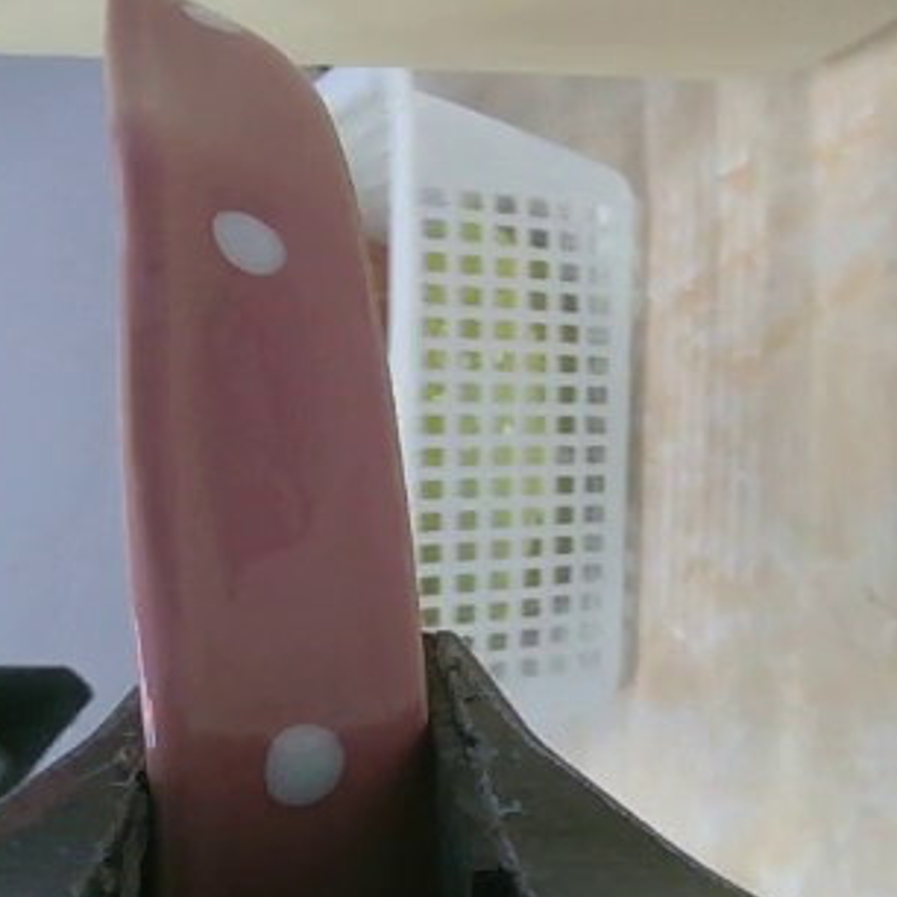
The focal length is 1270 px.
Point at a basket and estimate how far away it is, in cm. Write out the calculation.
Position in the image: (499, 218)
Opposite edges: (471, 112), (586, 711)
Size in the image = √((586 - 471)² + (711 - 112)²) = 610 px
Actual size ≈ 21.0 cm
Distance = focal length × actual size / size in the image = 1270 × 21.0 / 610 = 43.7 cm
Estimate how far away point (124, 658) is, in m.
0.835
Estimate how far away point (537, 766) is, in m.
0.100
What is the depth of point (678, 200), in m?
0.433
